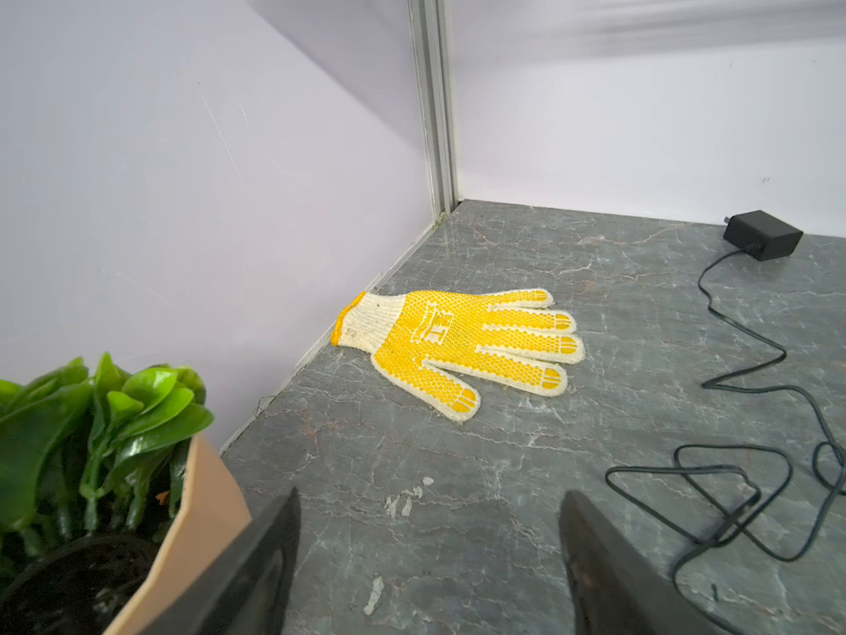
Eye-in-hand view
Along the tool axis, the black plug sits beyond the tool tip by 11 in.
Measured at the fingertips, my distance to the yellow glove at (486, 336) is 10 in.
The lateral shift required before the jaws line up with the black plug is 13 in to the right.
